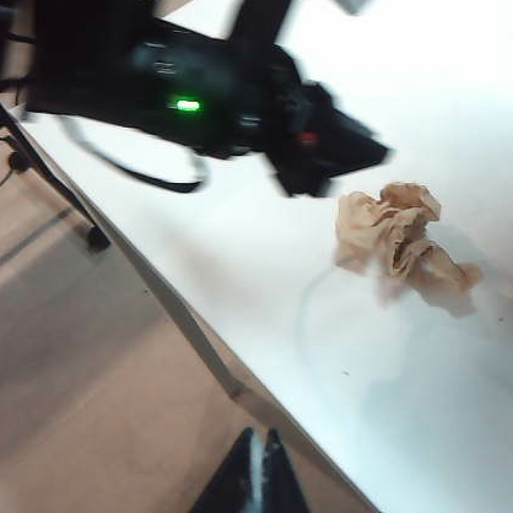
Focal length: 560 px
[request] Figure out whether the loose wad seen at (400, 237) lies left or right of the hand.
[reply] right
[request] How far is it, along the gripper's heading, from the fingertips to the loose wad seen at (400, 237), in millimetres? Just the number.
[reply] 276
